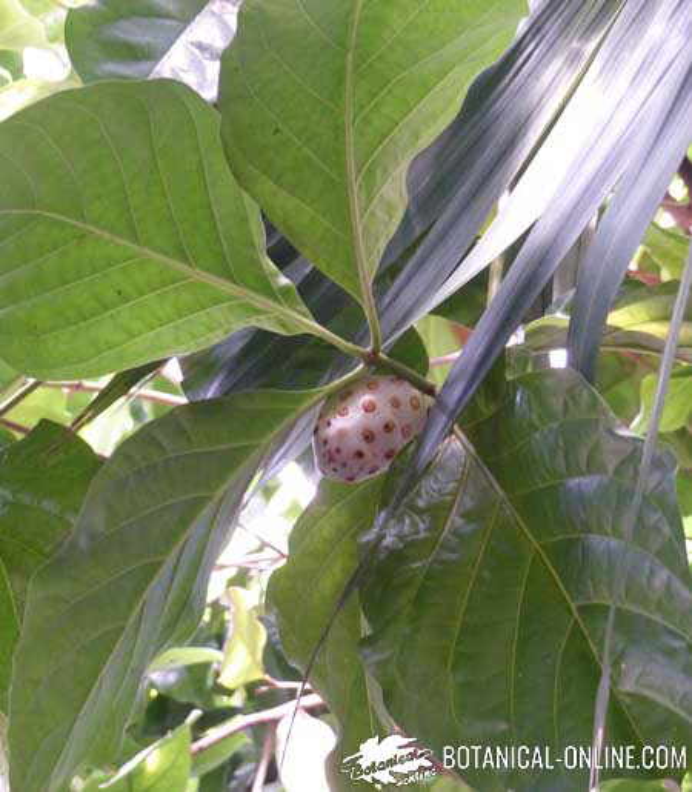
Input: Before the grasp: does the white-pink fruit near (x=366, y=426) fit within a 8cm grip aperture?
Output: yes
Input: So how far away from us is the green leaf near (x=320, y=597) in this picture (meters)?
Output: about 0.923m
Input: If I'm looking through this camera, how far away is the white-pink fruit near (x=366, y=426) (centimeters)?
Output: about 81.8cm
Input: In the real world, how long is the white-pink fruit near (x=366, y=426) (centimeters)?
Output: about 5.9cm
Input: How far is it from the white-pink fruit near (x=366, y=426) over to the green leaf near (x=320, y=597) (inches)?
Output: about 5.6in
